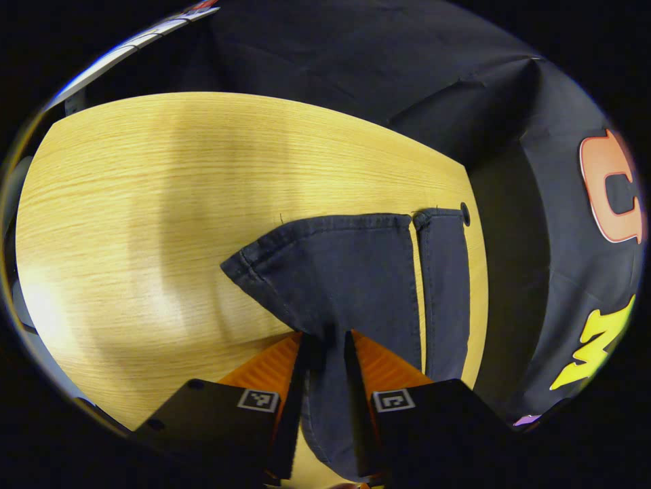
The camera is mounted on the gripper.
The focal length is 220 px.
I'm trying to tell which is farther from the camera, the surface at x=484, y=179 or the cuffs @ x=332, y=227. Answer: the surface at x=484, y=179
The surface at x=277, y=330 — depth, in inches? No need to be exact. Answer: 5 in
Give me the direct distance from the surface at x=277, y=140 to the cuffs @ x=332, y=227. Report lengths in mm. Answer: 93 mm
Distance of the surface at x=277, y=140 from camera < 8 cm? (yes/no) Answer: no
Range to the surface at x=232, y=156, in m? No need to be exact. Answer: 0.13 m
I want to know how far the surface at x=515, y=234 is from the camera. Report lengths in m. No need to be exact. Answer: 0.38 m
